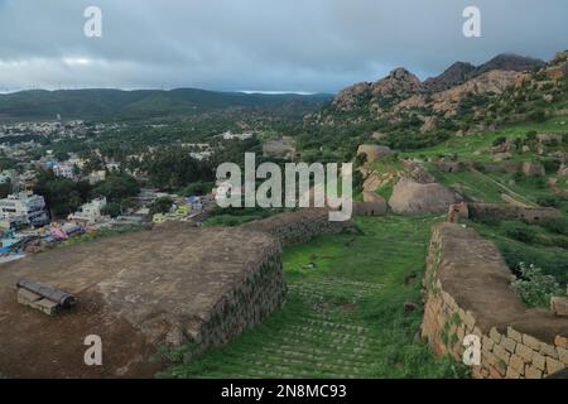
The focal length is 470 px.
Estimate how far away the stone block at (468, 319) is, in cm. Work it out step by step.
Opposite edges: (462, 314), (473, 329)
Actual span ≈ 27.4 cm
Span in pixels = √((473 − 462)² + (329 − 314)²) = 19 px
Distance = focal length × actual span ÷ span in pixels = 470 × 27.4 ÷ 19 = 677.8 cm
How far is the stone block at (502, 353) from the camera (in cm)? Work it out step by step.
Opposite edges: (493, 346), (509, 359)
Actual span ≈ 27.5 cm
Span in pixels = √((509 − 493)² + (359 − 346)²) = 21 px
Distance = focal length × actual span ÷ span in pixels = 470 × 27.5 ÷ 21 = 615.5 cm
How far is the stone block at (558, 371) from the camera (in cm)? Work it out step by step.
Opposite edges: (546, 376), (567, 376)
Actual span ≈ 25.5 cm
Span in pixels = 567 − 546 = 21 px
Distance = focal length × actual span ÷ span in pixels = 470 × 25.5 ÷ 21 = 570.7 cm
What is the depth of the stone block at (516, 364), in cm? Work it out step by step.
Opposite edges: (515, 354), (515, 378)
Actual span ≈ 30.6 cm
Span in pixels = 378 − 354 = 24 px
Distance = focal length × actual span ÷ span in pixels = 470 × 30.6 ÷ 24 = 599.2 cm
